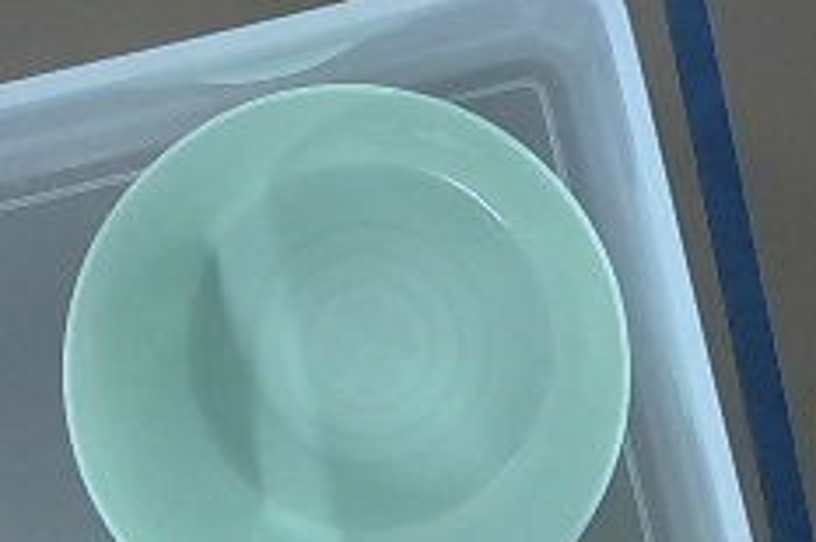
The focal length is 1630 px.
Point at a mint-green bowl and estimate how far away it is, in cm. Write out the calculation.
Position in the image: (344, 365)
Edge pixels: (64, 372), (625, 372)
Span in pixels = 625 - 64 = 561 px
Actual span ≈ 12.0 cm
Depth = focal length * actual span / span in pixels = 1630 * 12.0 / 561 = 34.9 cm
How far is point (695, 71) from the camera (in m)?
0.390
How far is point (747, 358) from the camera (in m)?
0.385
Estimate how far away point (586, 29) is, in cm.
31.2
